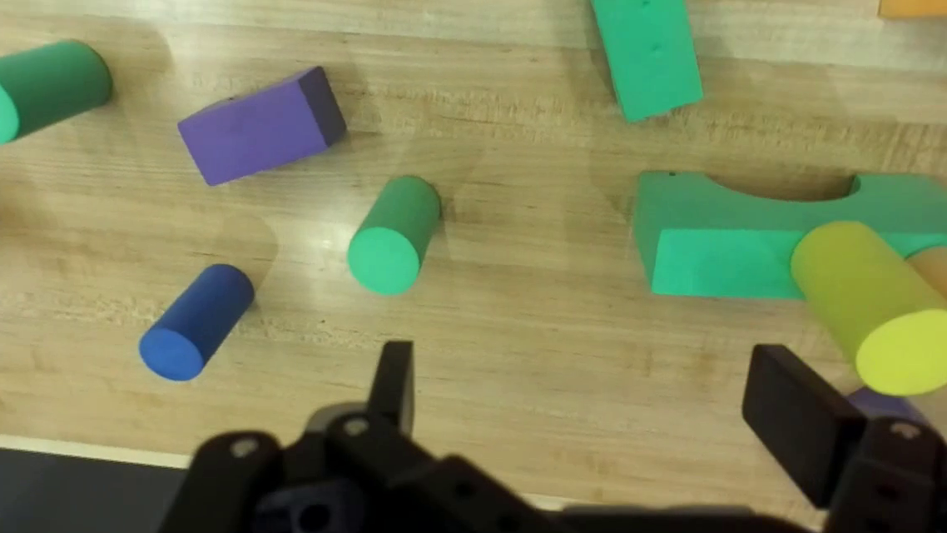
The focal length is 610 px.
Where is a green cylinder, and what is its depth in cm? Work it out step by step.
Pixel: (23, 91)
Edge pixels: (18, 53), (38, 129)
Apparent span = √((38 - 18)² + (129 - 53)²) = 79 px
True span ≈ 4.0 cm
Distance = focal length × true span / apparent span = 610 × 4.0 / 79 = 30.9 cm
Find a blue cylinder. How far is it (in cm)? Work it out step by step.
Pixel: (182, 341)
Edge pixels: (155, 372), (244, 274)
Apparent span = √((244 - 155)² + (372 - 274)²) = 132 px
True span ≈ 8.4 cm
Distance = focal length × true span / apparent span = 610 × 8.4 / 132 = 38.8 cm
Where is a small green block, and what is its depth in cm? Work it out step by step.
Pixel: (645, 26)
Edge pixels: (608, 61), (691, 40)
Apparent span = √((691 - 608)² + (61 - 40)²) = 86 px
True span ≈ 3.8 cm
Distance = focal length × true span / apparent span = 610 × 3.8 / 86 = 27.0 cm
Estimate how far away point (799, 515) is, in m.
0.488
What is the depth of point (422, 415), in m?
0.471
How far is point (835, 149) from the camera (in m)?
0.333
